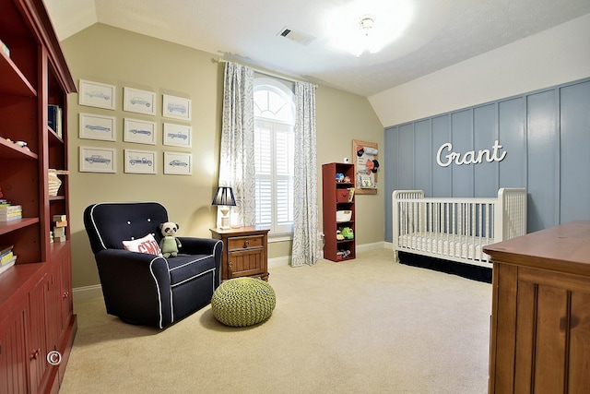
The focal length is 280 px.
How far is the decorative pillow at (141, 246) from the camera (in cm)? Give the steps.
Edges: (123, 244), (158, 244)
Physical span ~ 30.5 cm
Span in the image = 158 - 123 = 35 px
Depth = focal length * physical span / span in the image = 280 * 30.5 / 35 = 244.0 cm
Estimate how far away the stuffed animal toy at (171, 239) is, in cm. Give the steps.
Edges: (167, 221), (172, 257)
Physical span ~ 33.0 cm
Span in the image = sqrt((172 - 167)**2 + (257 - 221)**2) = 36 px
Depth = focal length * physical span / span in the image = 280 * 33.0 / 36 = 256.7 cm
